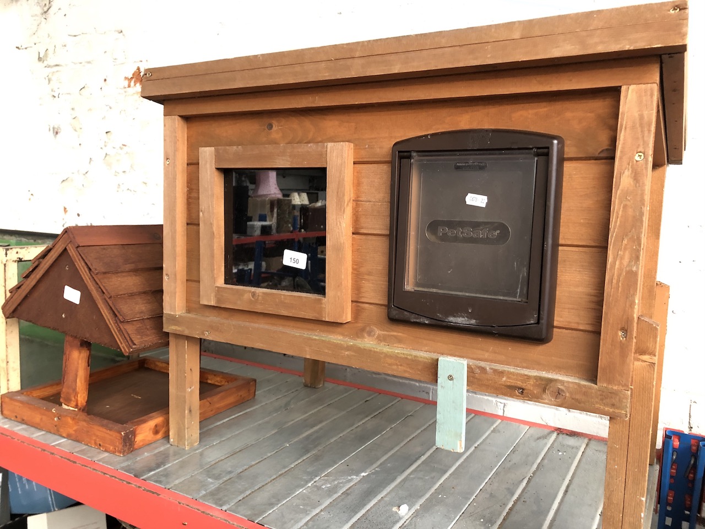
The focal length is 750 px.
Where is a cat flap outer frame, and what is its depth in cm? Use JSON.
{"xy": [476, 231], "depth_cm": 85.4}
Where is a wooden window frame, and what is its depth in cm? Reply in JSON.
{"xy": [332, 230], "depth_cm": 93.0}
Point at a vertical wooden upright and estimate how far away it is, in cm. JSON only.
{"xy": [176, 287], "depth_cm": 106.3}
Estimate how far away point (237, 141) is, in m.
1.013
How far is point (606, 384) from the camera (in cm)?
80.7
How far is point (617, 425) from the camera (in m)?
0.818
